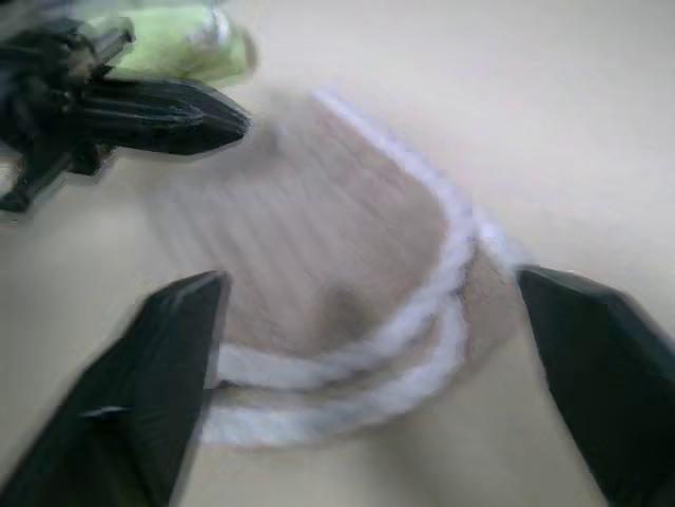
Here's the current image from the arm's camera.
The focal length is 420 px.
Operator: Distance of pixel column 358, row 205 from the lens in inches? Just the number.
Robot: 7.6
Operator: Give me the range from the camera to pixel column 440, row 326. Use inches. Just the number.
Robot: 5.6
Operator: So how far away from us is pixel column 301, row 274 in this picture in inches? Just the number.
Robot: 6.9
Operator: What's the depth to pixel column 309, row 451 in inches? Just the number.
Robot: 5.0
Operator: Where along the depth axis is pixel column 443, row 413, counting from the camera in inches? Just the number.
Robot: 4.9
